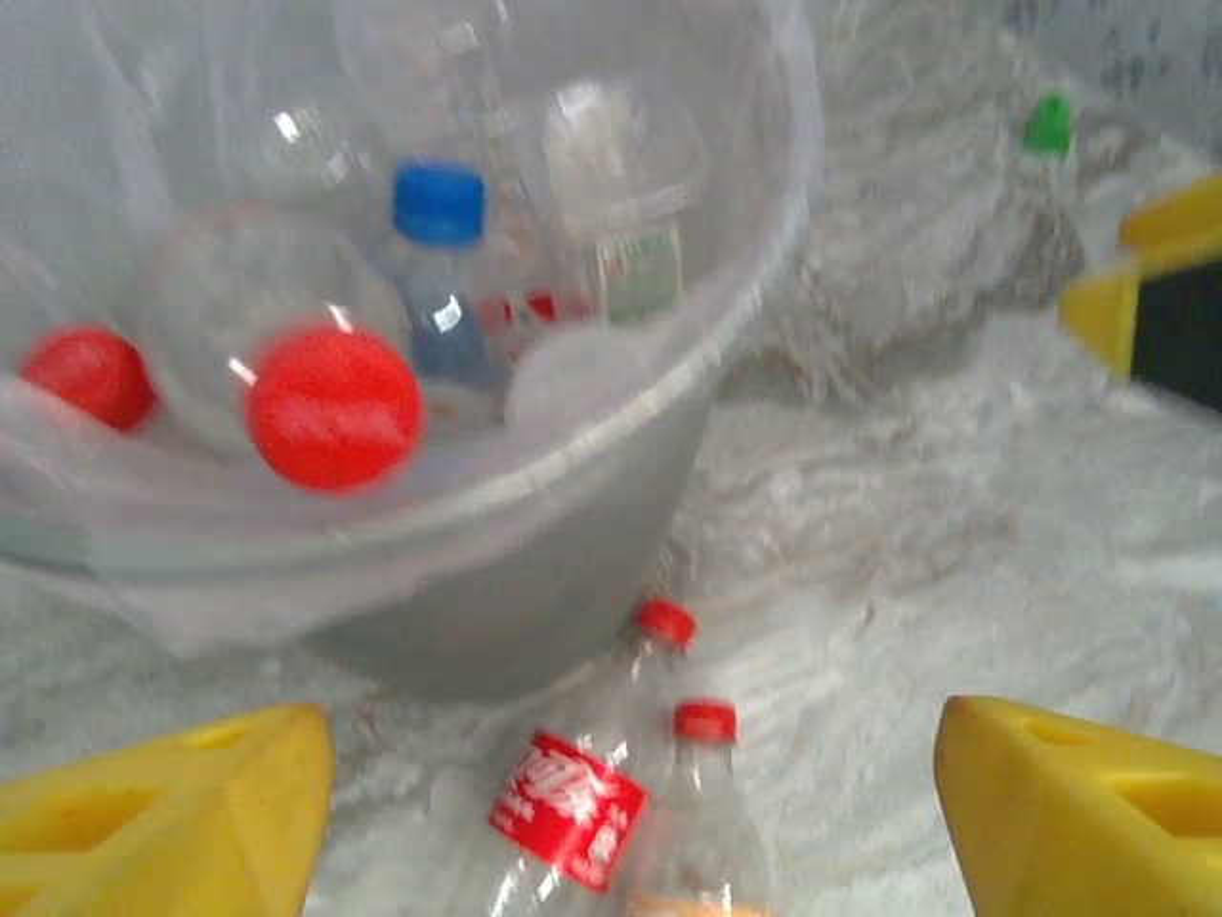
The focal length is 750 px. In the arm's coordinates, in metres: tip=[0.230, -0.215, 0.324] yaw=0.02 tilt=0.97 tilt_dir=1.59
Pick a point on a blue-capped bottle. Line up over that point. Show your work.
Blue-capped bottle: at (430, 258)
Going straight down, the gripper lands at: (627, 845)
Gap right in the picture ≈ -0.065 m
Gap up in the picture ≈ 0.163 m
Picture right, in the arm's axes = (cos(yaw), sin(yaw)) = (cos(0.02), sin(0.02)) = (1.000, 0.020)
Picture up, in the arm's axes = (-sin(yaw), cos(yaw)) = (-0.020, 1.000)
Move = gap right × picture right + gap up × picture up = -0.065 × (1.000, 0.020) + 0.163 × (-0.020, 1.000) = (-0.068, 0.162) m
New position = tip + move = (0.230, -0.215) + (-0.068, 0.162) = (0.162, -0.053) m
Length of the move = √((-0.068)² + 0.162²) = 0.176 m
Lined up before the move (within 0.02 m)? 0.176 ≥ 0.02, so no
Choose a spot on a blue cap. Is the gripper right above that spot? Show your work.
Blue cap: at (440, 199)
Going straight down, the gripper lands at: (627, 845)
Gap right in the picture ≈ -0.060 m
Gap up in the picture ≈ 0.176 m
Picture right, in the arm's axes = (cos(yaw), sin(yaw)) = (cos(0.02), sin(0.02)) = (1.000, 0.020)
Picture up, in the arm's axes = (-sin(yaw), cos(yaw)) = (-0.020, 1.000)
Move = gap right × picture right + gap up × picture up = -0.060 × (1.000, 0.020) + 0.176 × (-0.020, 1.000) = (-0.064, 0.175) m
New position = tip + move = (0.230, -0.215) + (-0.064, 0.175) = (0.166, -0.040) m
Length of the move = √((-0.064)² + 0.175²) = 0.186 m
Lined up (within 0.02 m)? 0.186 ≥ 0.02, so no
